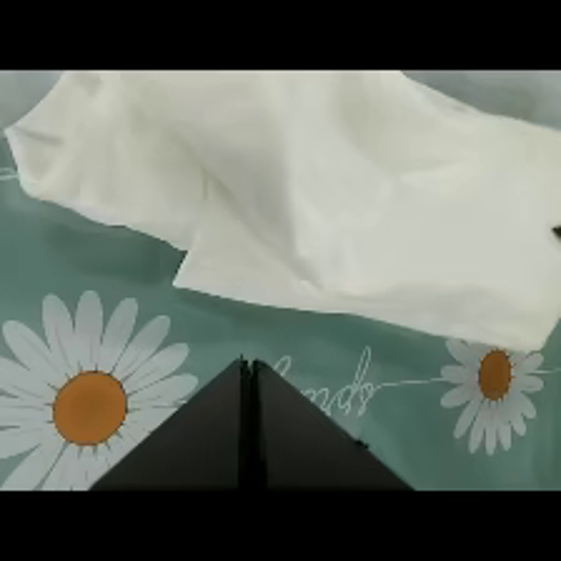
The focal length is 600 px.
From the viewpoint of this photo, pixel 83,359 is 30.4 centimeters away.
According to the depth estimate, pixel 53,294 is 29.7 centimeters from the camera.
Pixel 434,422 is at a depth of 43.4 centimeters.
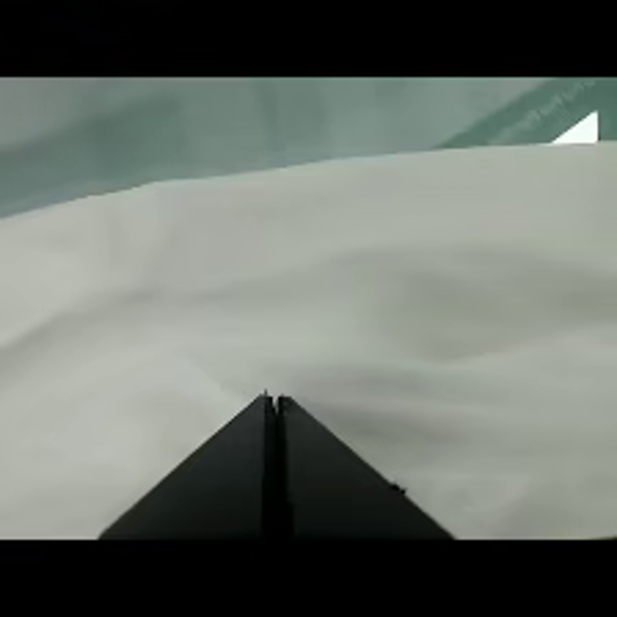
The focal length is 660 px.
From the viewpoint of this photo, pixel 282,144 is 29.4 centimeters away.
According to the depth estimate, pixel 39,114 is 22.4 centimeters from the camera.
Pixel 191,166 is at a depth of 26.6 centimeters.
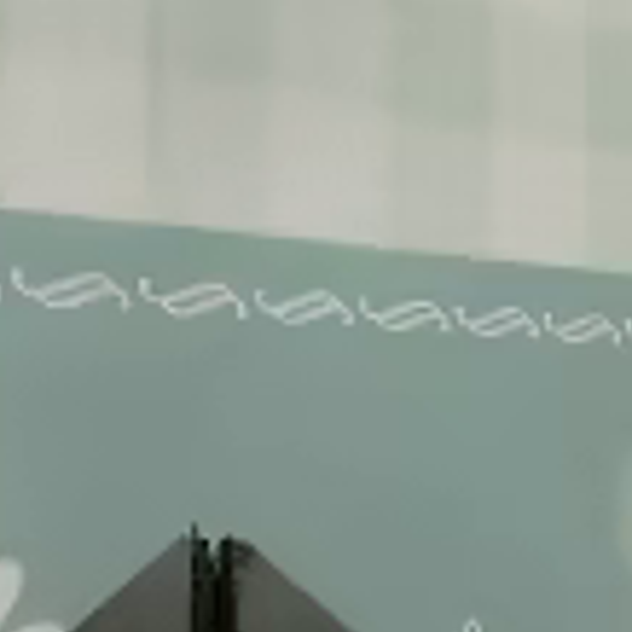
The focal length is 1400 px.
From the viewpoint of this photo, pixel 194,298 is 36.6 centimeters away.
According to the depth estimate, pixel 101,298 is 35.1 centimeters from the camera.
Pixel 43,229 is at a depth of 34.4 centimeters.
